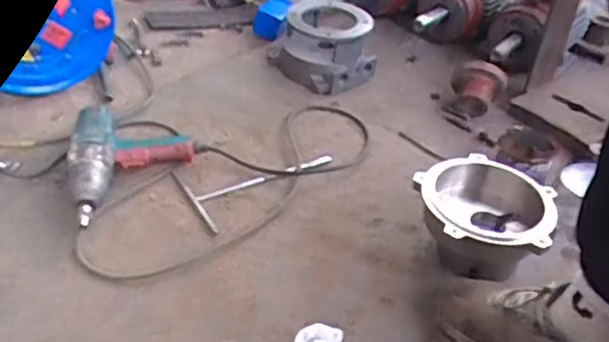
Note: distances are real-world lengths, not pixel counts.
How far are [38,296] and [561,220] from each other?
0.858 meters

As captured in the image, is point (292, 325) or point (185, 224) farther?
point (185, 224)

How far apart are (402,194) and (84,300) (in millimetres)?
555

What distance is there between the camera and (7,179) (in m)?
1.014

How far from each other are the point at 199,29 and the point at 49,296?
0.912 meters

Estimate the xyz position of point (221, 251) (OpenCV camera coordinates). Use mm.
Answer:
(-129, 126, 918)

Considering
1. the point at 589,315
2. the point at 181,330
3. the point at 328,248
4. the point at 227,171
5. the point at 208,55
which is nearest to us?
the point at 589,315

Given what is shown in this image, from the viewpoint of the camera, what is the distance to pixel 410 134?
1.238 metres

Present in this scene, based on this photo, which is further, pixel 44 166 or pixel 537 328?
pixel 44 166

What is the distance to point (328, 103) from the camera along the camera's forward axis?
1289 millimetres

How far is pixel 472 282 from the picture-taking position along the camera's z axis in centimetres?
84.2

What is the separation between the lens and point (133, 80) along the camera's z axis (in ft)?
4.273

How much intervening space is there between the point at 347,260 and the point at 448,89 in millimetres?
602

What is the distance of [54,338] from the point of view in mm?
784

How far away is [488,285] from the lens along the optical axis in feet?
2.695

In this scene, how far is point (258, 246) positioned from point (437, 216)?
0.279 metres

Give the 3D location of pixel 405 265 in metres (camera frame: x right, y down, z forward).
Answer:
(0.157, 0.147, 0.917)

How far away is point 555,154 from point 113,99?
89.3 centimetres

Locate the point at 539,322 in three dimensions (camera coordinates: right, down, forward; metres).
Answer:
(0.286, 0.184, 0.719)

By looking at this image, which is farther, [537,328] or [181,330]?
[181,330]

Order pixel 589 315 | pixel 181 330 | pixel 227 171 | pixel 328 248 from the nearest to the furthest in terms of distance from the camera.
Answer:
pixel 589 315
pixel 181 330
pixel 328 248
pixel 227 171

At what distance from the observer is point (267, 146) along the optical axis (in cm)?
117.6

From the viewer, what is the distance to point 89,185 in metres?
0.942
